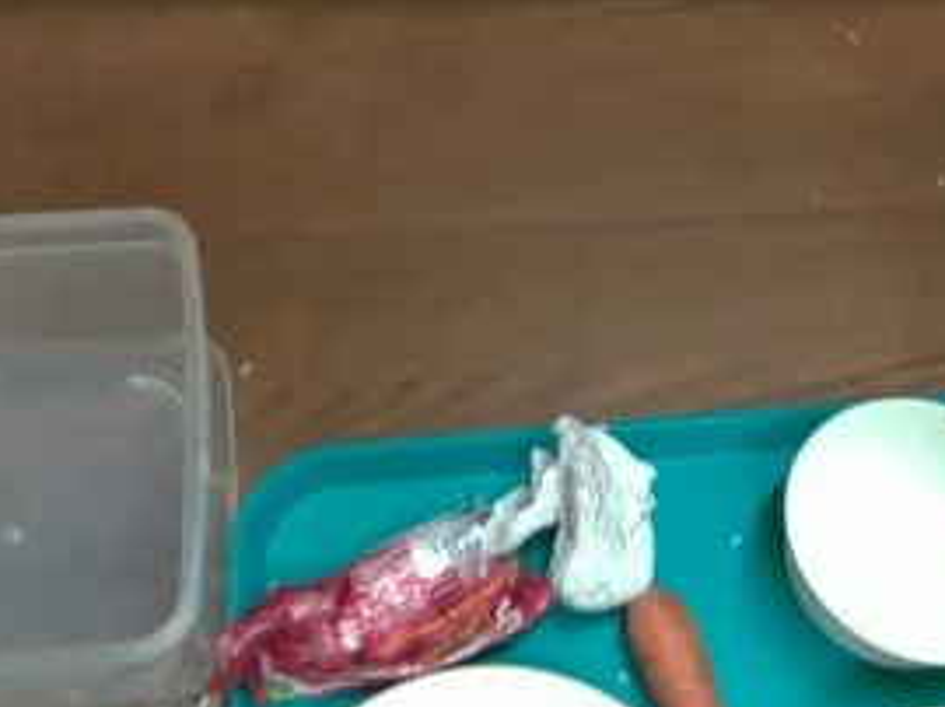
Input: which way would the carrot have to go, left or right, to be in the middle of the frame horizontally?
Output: left
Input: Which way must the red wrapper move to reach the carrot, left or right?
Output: right
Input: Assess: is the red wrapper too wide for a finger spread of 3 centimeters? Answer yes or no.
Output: Yes.
